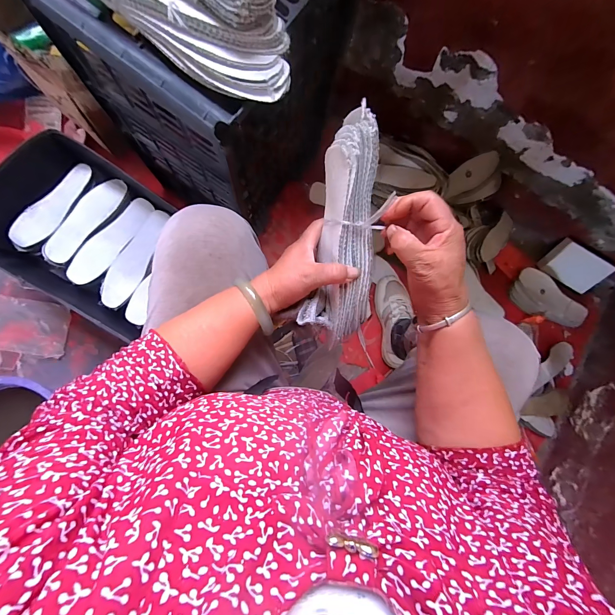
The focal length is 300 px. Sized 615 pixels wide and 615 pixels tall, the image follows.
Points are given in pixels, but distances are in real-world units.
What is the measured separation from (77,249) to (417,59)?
0.82 meters

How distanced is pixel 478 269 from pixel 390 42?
587 millimetres

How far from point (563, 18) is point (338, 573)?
769 millimetres

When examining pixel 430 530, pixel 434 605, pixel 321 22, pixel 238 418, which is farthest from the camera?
pixel 321 22

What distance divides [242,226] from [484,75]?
0.59 metres

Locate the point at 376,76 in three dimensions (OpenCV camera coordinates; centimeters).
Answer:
(16.2, -54.3, 70.8)

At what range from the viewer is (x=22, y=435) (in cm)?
23.2

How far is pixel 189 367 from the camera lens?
299mm

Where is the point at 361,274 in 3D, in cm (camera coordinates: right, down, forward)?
(5.9, -3.6, 33.2)

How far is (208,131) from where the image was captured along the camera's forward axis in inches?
13.65

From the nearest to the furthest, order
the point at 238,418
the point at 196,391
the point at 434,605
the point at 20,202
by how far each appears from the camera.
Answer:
the point at 434,605 → the point at 238,418 → the point at 196,391 → the point at 20,202

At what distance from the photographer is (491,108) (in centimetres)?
63.7

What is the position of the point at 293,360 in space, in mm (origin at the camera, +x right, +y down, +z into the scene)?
(-38, 140, 790)

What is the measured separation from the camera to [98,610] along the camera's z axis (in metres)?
0.12

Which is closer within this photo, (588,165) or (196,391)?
(196,391)

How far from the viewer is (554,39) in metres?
0.50

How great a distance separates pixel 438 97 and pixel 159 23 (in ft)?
1.97

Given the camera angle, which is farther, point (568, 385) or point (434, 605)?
point (568, 385)

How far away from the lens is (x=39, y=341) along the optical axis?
2.430 feet

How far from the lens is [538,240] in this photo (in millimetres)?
924

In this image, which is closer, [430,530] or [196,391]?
[430,530]

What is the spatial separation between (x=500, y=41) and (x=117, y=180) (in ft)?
2.62

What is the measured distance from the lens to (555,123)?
0.61 meters
